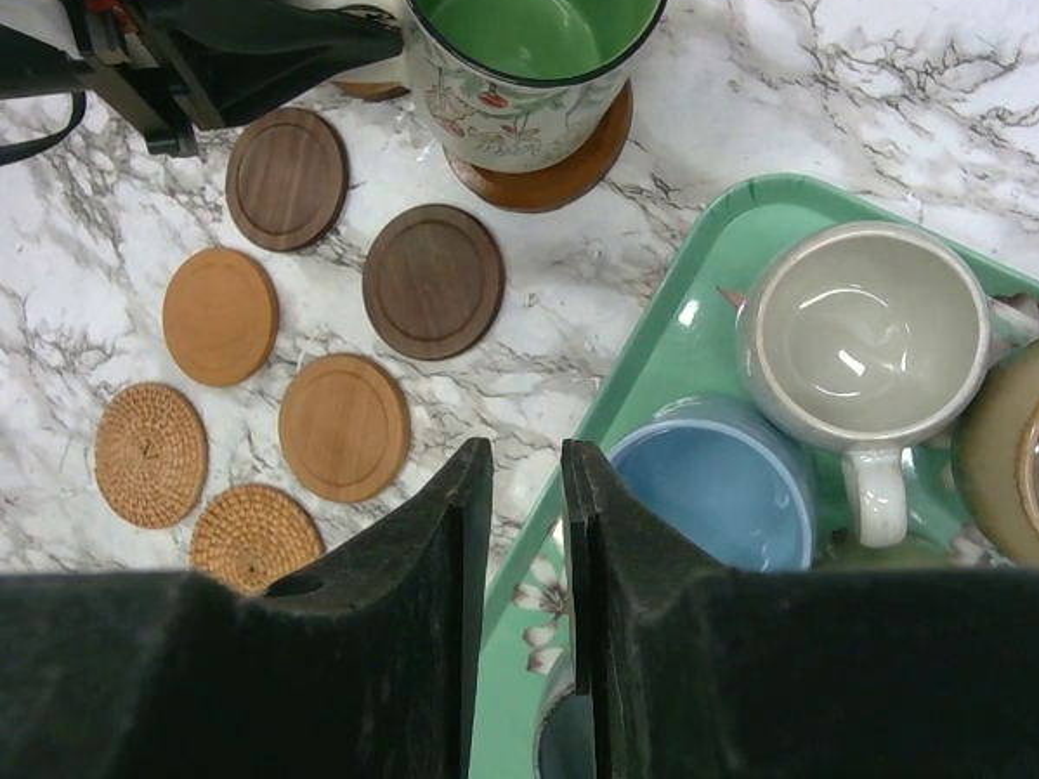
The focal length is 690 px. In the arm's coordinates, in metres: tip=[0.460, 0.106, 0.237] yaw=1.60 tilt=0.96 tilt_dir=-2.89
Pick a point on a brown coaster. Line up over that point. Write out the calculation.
Brown coaster: pixel (151, 445)
Going straight down, the gripper lands at: (635, 423)
Offset right in the picture: about -0.348 m
Offset up in the picture: about -0.020 m
Picture right, in the arm's axes = (cos(yaw), sin(yaw)) = (cos(1.60), sin(1.60)) = (-0.029, 1.000)
Picture up, in the arm's axes = (-sin(yaw), cos(yaw)) = (-1.000, -0.029)
Move = offset right * picture right + offset up * picture up = -0.348 * (-0.029, 1.000) + (-0.020) * (-1.000, -0.029) = (0.030, -0.347) m
New position = tip + move = (0.460, 0.106) + (0.030, -0.347) = (0.490, -0.241) m
Distance to move = sqrt(0.030^2 + (-0.347)^2) = 0.348 m
Already lined up (within 0.02 m)? 0.348 >= 0.02, so no
